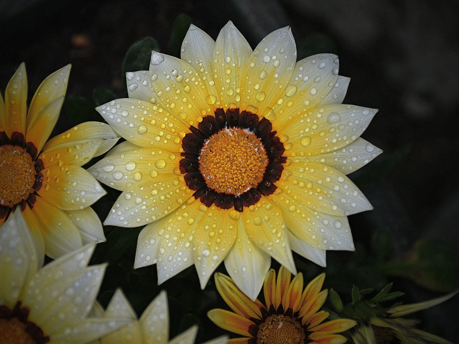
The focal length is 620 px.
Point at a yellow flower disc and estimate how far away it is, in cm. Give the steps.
Pixel: (233, 161)
Edges: (204, 178), (260, 143)
Span in pixels = √((260 - 204)² + (178 - 143)²) = 66 px
Physical span ≈ 1.9 cm
Distance = focal length × physical span / span in pixels = 620 × 1.9 / 66 = 17.8 cm
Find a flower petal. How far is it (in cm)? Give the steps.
Pixel: (320, 190)
Edges: (280, 178), (372, 207)
Span in pixels = √((372 - 280)² + (207 - 178)²) = 96 px
Physical span ≈ 2.5 cm
Distance = focal length × physical span / span in pixels = 620 × 2.5 / 96 = 16.1 cm
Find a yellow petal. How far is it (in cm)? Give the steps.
Pixel: (323, 129)
Edges: (283, 139), (376, 111)
Span in pixels = √((376 - 283)² + (139 - 111)²) = 97 px
Physical span ≈ 2.6 cm
Distance = focal length × physical span / span in pixels = 620 × 2.6 / 97 = 16.6 cm
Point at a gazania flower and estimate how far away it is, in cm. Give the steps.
Pixel: (237, 157)
Edges: (99, 180), (372, 145)
Span in pixels = √((372 - 99)² + (180 - 145)²) = 275 px
Physical span ≈ 7.4 cm
Distance = focal length × physical span / span in pixels = 620 × 7.4 / 275 = 16.7 cm
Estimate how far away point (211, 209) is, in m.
0.172
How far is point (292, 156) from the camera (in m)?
0.170
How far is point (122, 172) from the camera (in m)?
0.163
